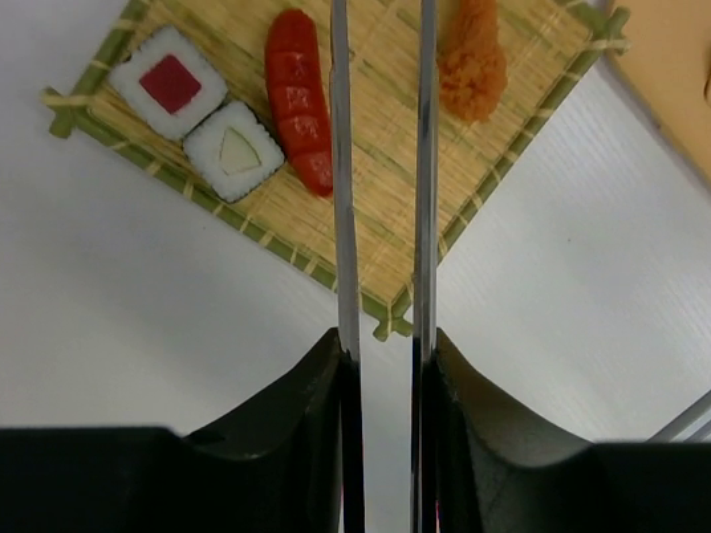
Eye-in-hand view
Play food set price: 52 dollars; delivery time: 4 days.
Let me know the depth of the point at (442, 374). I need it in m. From where the picture was taken, the point at (442, 374) is about 0.105 m away.
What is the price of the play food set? The play food set costs 52 dollars.
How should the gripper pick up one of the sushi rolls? Close the prongs gently on opposite sides of the roll so it isn't squashed, keeping clear of the items next to it.
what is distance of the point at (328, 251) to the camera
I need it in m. The camera's distance to the point at (328, 251) comes out to 0.303 m.
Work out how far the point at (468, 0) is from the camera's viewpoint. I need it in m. From the viewpoint of this photo, the point at (468, 0) is 0.259 m away.
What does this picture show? A gripper with two metal prongs is above a woven bamboo-style tray holding two sushi rolls, a red sausage and a piece that looks like fried chicken, on a white surface.
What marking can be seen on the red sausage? It has a row of slanted cuts along its length.
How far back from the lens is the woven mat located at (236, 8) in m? Along the camera's viewing axis, the woven mat located at (236, 8) is 0.269 m out.
